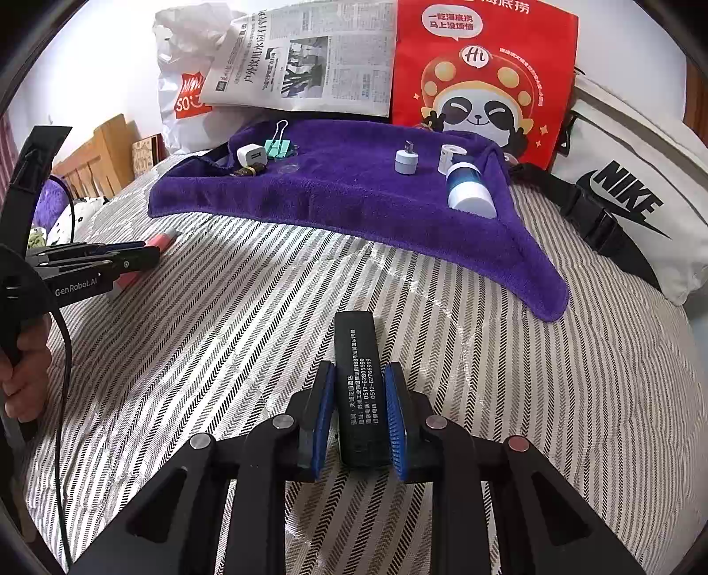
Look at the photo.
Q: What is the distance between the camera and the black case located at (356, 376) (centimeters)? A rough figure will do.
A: about 11 cm
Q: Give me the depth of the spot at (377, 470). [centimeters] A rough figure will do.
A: about 10 cm
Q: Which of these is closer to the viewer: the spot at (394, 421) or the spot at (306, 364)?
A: the spot at (394, 421)
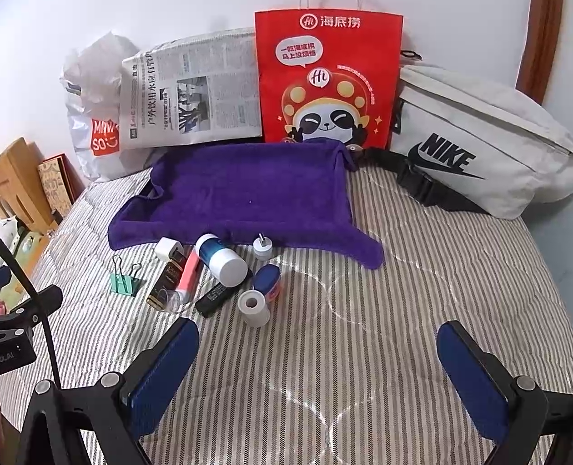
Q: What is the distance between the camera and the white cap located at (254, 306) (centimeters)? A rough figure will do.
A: about 28 cm
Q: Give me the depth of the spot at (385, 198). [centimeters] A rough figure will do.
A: about 42 cm
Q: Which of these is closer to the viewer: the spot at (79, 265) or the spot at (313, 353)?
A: the spot at (313, 353)
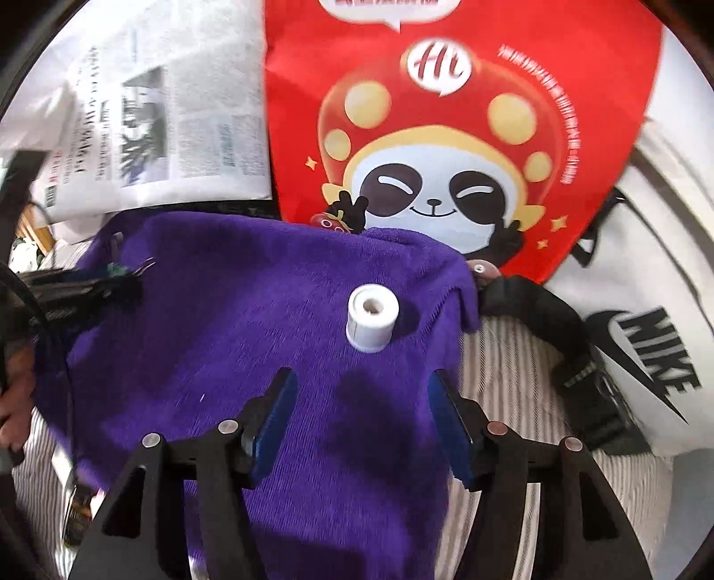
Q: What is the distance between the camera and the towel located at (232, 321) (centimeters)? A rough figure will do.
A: about 17 cm
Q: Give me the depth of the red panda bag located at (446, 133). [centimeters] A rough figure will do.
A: about 13 cm
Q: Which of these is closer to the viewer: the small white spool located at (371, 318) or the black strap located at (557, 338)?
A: the small white spool
